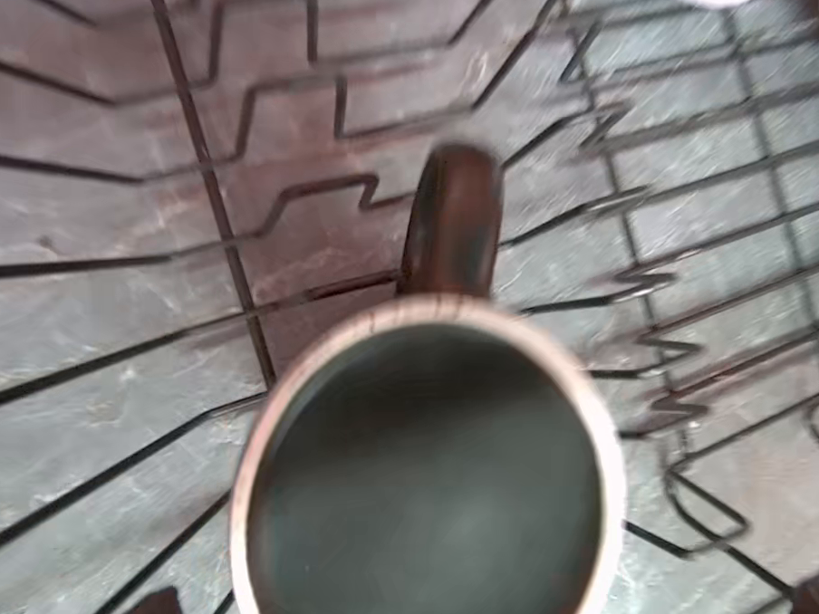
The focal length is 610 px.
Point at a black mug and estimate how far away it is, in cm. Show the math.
Position in the image: (427, 523)
Edge pixels: (294, 365), (613, 577)
Span in the image = √((613 - 294)² + (577 - 365)²) = 383 px
Real span ≈ 7.8 cm
Depth = focal length × real span / span in the image = 610 × 7.8 / 383 = 12.4 cm
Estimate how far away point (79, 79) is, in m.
0.221
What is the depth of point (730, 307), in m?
0.288
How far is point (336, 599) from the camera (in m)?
0.121
